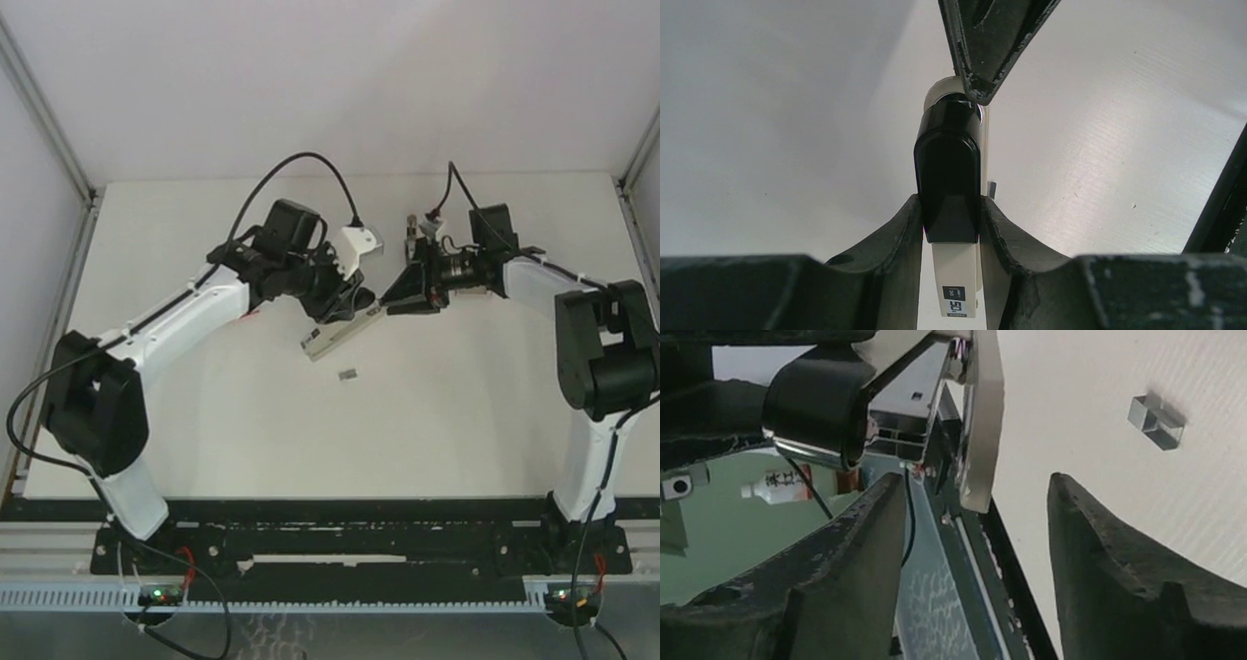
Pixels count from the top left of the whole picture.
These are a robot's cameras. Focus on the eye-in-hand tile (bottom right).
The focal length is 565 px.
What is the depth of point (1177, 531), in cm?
27.0
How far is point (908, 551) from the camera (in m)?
0.788
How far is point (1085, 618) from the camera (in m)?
0.088
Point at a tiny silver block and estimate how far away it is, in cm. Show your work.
Pixel: (1155, 422)
Opposite edges: (1132, 400), (1180, 438)
Span in pixels = √((1180 − 1132)² + (438 − 400)²) = 61 px
Actual span ≈ 2.9 cm
Distance from the camera = focal length × actual span / span in pixels = 565 × 2.9 / 61 = 26.9 cm
